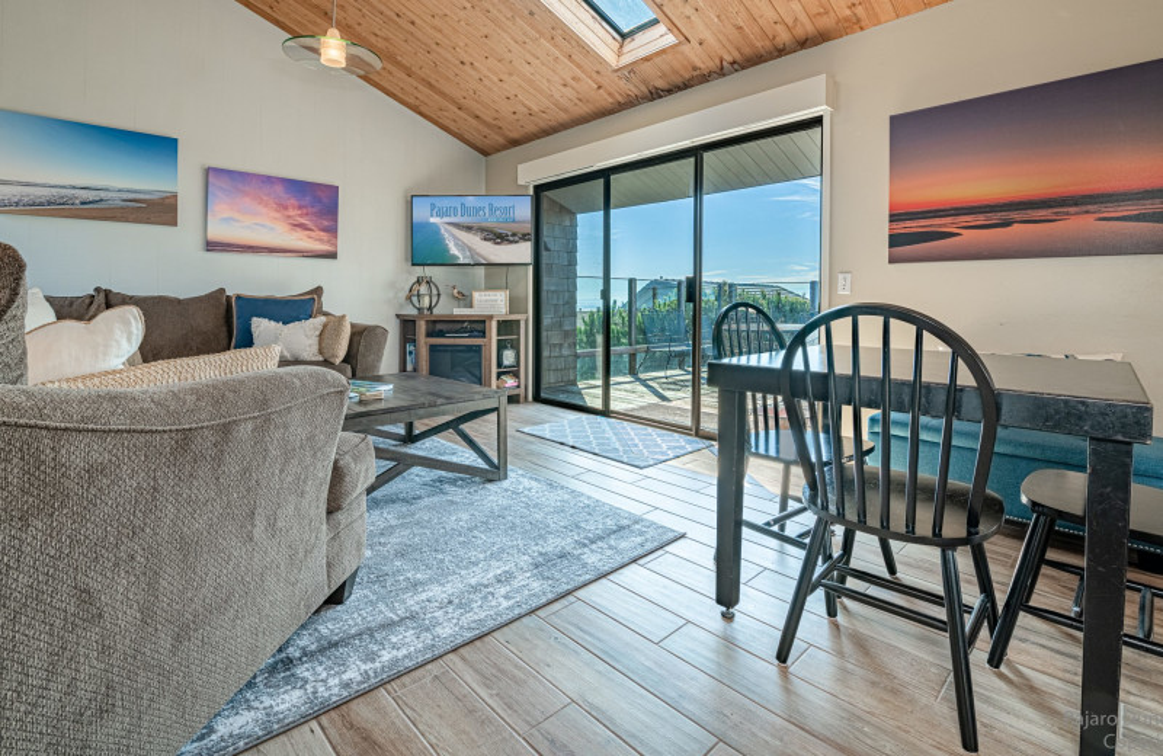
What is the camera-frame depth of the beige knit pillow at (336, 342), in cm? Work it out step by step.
Edge pixels: (341, 314), (334, 365)
Physical size across the view ≈ 35.2 cm
Size in pixels = √((341 - 334)² + (365 - 314)²) = 51 px
Focal length ≈ 570 px
Depth = focal length · physical size / size in pixels = 570 · 35.2 / 51 = 393.4 cm
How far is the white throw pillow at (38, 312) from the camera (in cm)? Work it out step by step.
Edge pixels: (33, 287), (33, 330)
Physical size across the view ≈ 22.1 cm
Size in pixels = 330 - 287 = 43 px
Depth = focal length · physical size / size in pixels = 570 · 22.1 / 43 = 293.0 cm
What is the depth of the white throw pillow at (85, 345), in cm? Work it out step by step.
Edge pixels: (26, 355), (144, 333)
Physical size across the view ≈ 24.0 cm
Size in pixels = √((144 - 26)² + (355 - 333)²) = 120 px
Depth = focal length · physical size / size in pixels = 570 · 24.0 / 120 = 114.0 cm
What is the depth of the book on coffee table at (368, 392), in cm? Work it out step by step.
Edge pixels: (349, 391), (392, 392)
Physical size across the view ≈ 19.5 cm
Size in pixels = √((392 - 349)² + (392 - 391)²) = 43 px
Depth = focal length · physical size / size in pixels = 570 · 19.5 / 43 = 258.5 cm
